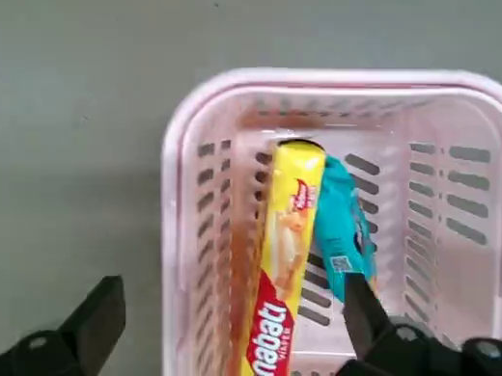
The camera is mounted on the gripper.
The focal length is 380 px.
Q: If the gripper stays put, must the yellow snack at x=298, y=164 move to the right to align with it? (Y/N)
A: N.
Q: Which way along the image's horizontal axis does the yellow snack at x=298, y=164 need to go to meet the basket at x=442, y=148? Reply with left or right.
A: right
Q: Moving the slim teal snack at x=339, y=217 horizontally to reach the basket at x=442, y=148: right or left?
A: right
Q: In the image, to move the basket at x=442, y=148 to the slim teal snack at x=339, y=217, is the direction down or up?
A: down
